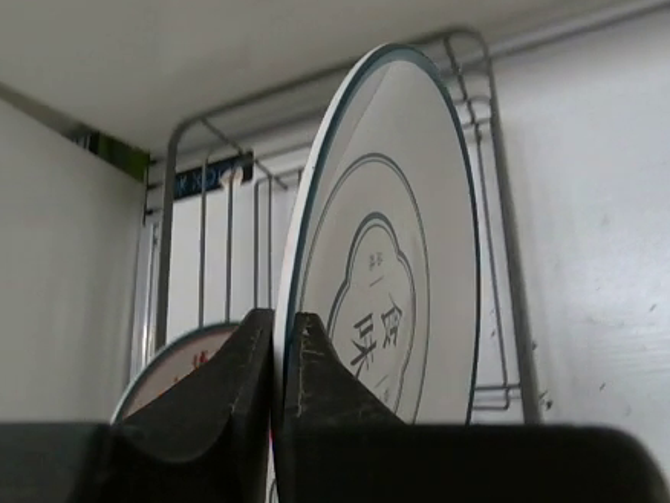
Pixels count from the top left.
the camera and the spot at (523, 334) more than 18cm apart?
yes

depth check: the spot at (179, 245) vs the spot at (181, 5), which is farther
the spot at (179, 245)

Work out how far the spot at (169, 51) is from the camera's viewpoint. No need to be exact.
48cm

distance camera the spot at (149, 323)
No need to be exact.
60cm

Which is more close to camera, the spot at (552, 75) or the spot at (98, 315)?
the spot at (552, 75)

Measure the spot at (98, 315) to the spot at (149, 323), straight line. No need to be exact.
5cm

